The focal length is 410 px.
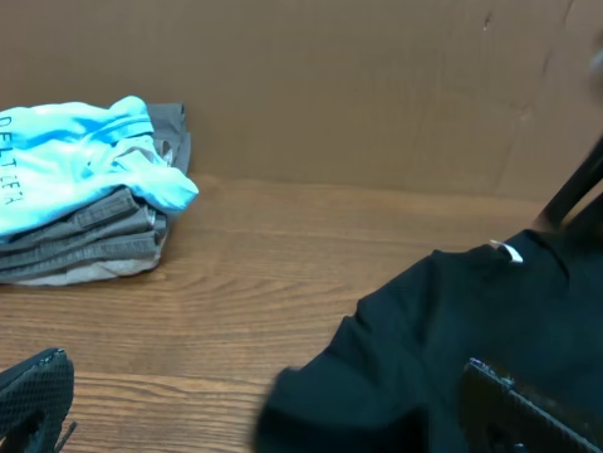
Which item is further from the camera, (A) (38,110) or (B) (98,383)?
(A) (38,110)

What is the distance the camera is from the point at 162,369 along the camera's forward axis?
0.962ft

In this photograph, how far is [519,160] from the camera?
63.2 cm

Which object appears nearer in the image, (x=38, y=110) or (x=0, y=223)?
(x=0, y=223)

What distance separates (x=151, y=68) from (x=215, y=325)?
1.188 ft

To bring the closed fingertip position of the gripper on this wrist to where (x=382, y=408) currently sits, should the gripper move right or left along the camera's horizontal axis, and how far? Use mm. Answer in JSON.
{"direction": "right", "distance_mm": 63}

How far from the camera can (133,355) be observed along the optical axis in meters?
0.30

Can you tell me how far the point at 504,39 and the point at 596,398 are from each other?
1.401ft

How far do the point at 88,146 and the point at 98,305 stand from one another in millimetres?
167

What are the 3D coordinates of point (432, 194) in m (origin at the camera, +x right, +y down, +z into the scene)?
(0.198, -0.049, 0.638)

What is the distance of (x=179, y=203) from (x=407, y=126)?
0.36 metres

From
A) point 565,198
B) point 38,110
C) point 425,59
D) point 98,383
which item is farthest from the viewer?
point 425,59

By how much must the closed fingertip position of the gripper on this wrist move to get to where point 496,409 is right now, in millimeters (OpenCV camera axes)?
(47, 2, -11)

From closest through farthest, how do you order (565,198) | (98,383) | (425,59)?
1. (565,198)
2. (98,383)
3. (425,59)

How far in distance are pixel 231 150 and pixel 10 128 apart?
11.02 inches

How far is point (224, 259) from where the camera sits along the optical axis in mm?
423

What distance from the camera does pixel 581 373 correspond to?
0.34 metres

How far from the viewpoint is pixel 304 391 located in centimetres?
28.5

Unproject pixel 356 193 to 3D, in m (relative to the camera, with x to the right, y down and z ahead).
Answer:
(0.079, -0.049, 0.609)

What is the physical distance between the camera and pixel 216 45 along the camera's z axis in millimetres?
510

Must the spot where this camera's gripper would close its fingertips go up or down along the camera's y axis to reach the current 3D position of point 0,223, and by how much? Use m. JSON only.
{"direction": "up", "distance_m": 0.037}

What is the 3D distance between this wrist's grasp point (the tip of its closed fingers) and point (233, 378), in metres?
0.22

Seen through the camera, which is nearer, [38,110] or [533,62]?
[38,110]

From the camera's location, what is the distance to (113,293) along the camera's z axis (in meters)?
0.35

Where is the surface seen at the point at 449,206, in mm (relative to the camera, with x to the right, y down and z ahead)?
(212, -28, 607)

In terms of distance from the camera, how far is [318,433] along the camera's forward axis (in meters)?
0.26

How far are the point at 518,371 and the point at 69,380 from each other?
13.42 inches
